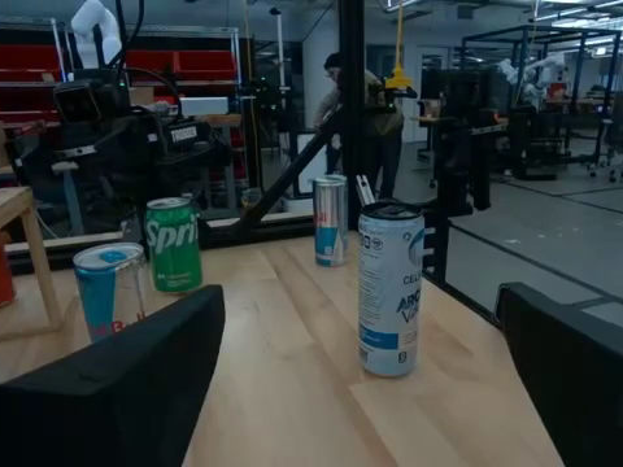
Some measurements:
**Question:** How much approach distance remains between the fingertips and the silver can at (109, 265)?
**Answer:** ~0.201 meters.

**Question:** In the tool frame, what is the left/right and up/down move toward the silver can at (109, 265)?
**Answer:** 0.187 meters left, 0.076 meters down.

